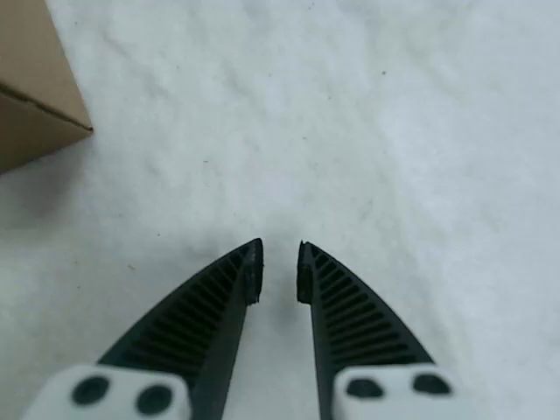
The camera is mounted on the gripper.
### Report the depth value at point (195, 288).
approx. 0.113 m

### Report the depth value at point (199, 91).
approx. 0.197 m

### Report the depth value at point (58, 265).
approx. 0.186 m

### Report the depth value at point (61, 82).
approx. 0.168 m

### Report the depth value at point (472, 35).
approx. 0.206 m

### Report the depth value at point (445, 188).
approx. 0.196 m

